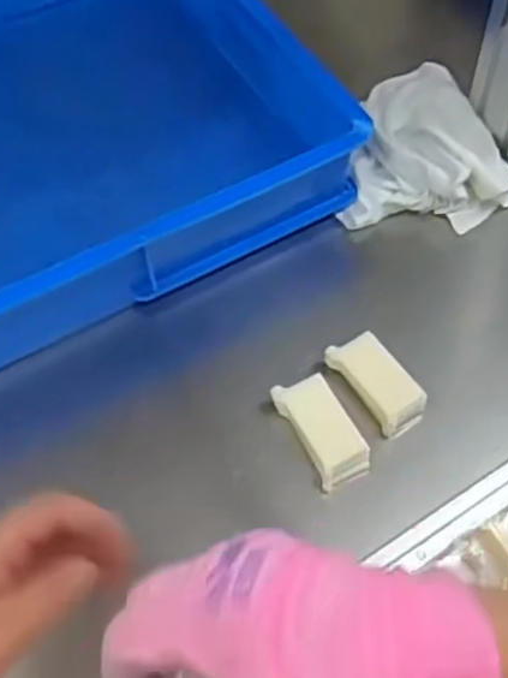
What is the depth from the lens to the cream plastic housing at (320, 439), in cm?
59.6
